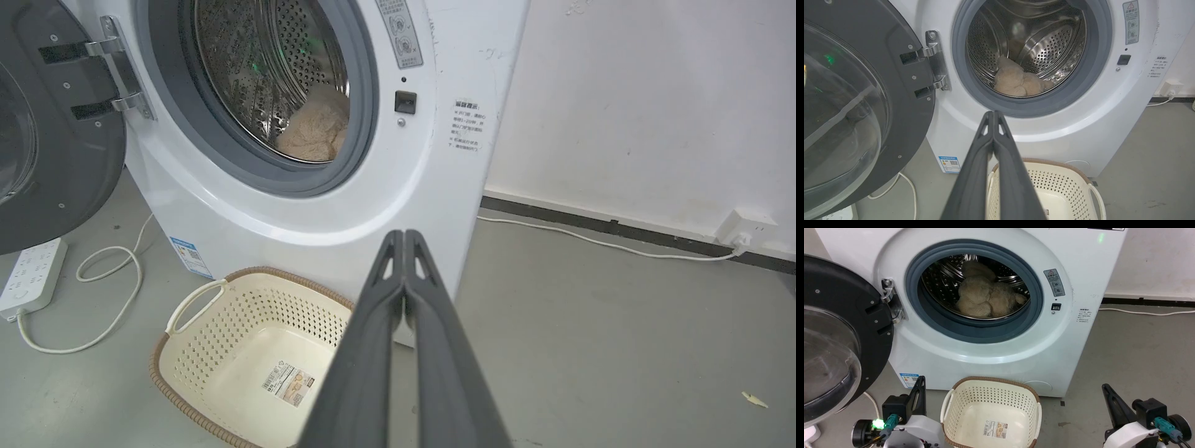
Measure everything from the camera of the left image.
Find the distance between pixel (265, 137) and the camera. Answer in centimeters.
about 55.9 cm
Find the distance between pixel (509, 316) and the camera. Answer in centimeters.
about 67.5 cm
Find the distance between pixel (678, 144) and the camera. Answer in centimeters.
about 68.8 cm
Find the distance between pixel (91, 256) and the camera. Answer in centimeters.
about 78.4 cm
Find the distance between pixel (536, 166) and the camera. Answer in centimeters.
about 83.4 cm
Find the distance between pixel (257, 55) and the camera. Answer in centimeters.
about 57.3 cm
